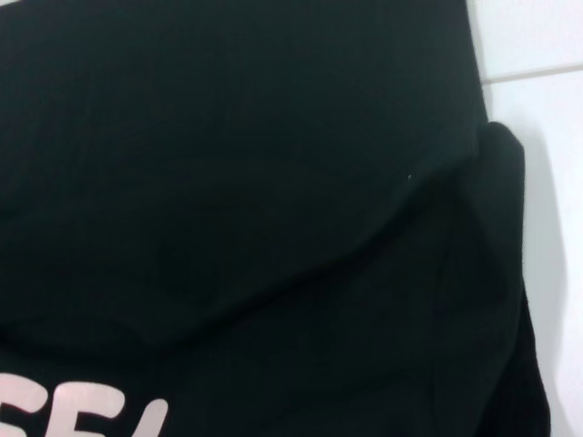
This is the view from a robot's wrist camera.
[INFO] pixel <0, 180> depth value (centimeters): 39.4
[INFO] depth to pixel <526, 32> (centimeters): 32.6
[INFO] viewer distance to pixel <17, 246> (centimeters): 35.5
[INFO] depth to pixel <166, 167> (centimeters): 35.6
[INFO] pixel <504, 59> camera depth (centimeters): 32.2
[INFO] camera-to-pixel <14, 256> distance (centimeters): 35.2
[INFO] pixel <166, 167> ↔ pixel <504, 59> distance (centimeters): 21.5
